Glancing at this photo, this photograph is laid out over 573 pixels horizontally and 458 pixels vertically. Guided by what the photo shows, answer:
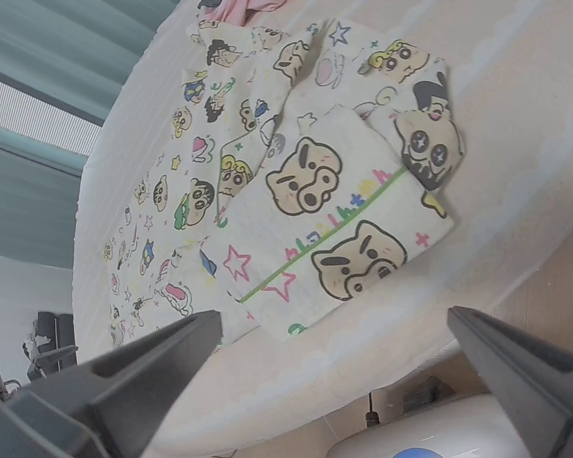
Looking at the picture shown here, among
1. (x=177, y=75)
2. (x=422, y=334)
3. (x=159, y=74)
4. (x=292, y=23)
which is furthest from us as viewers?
(x=159, y=74)

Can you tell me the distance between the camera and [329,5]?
22.1cm

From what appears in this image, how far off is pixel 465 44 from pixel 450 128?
8.6 cm

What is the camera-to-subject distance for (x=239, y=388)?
209 millimetres

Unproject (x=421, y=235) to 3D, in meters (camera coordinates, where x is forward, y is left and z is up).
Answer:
(0.126, -0.071, -0.005)

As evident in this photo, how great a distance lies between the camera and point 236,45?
303 millimetres

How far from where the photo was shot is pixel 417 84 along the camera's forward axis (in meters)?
0.128

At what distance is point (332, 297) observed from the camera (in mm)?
157

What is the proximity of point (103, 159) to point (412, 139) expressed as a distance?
1.104 m

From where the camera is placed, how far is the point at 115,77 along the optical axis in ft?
4.201

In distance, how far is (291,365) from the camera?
0.594ft

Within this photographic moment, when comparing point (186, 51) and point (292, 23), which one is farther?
point (186, 51)

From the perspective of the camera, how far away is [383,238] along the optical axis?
135 millimetres

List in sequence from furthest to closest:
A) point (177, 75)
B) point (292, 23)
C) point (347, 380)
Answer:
1. point (177, 75)
2. point (292, 23)
3. point (347, 380)

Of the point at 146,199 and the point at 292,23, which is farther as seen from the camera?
the point at 146,199

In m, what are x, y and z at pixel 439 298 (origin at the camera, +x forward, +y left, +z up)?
(0.131, -0.086, -0.043)

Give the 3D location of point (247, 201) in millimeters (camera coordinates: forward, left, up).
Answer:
(187, 29, 19)

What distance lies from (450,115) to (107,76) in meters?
1.853

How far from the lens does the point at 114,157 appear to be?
71.4 centimetres

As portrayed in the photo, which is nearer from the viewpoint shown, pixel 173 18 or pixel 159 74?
pixel 159 74

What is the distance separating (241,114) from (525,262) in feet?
0.937

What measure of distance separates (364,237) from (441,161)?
5.9 cm

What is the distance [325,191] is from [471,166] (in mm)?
89
